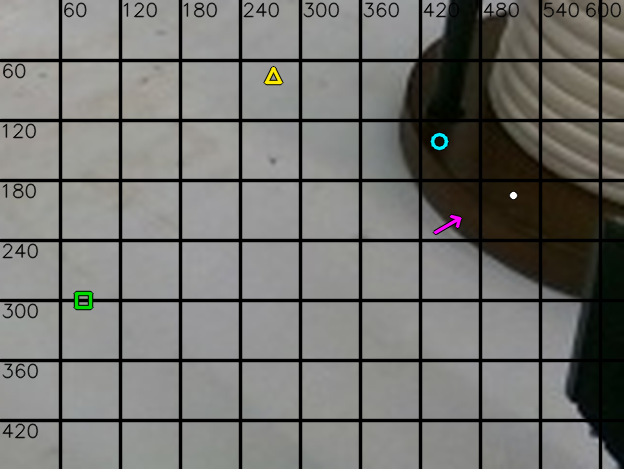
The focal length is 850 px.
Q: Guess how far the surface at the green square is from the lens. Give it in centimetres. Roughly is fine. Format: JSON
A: {"value_cm": 16}
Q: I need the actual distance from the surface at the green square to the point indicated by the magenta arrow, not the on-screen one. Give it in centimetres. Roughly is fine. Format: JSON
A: {"value_cm": 8}
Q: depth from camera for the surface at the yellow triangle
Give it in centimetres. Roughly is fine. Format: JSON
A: {"value_cm": 23}
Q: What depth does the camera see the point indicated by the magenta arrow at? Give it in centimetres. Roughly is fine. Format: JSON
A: {"value_cm": 19}
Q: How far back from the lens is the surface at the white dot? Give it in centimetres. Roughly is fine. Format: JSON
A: {"value_cm": 18}
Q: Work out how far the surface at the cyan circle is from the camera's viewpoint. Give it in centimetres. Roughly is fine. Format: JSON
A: {"value_cm": 19}
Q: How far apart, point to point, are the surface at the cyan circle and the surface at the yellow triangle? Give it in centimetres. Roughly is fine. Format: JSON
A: {"value_cm": 6}
